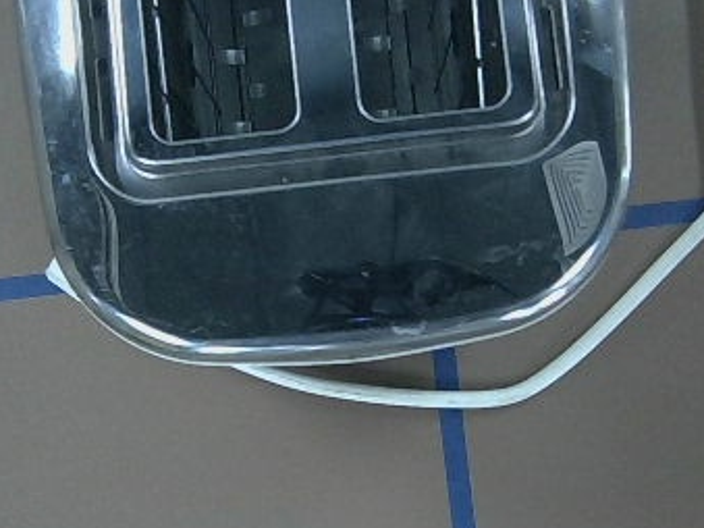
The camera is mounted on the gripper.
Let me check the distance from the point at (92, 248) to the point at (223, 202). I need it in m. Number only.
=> 0.03
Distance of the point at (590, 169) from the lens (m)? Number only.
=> 0.24
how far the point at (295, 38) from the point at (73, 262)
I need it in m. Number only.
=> 0.08
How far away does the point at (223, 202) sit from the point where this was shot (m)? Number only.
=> 0.24
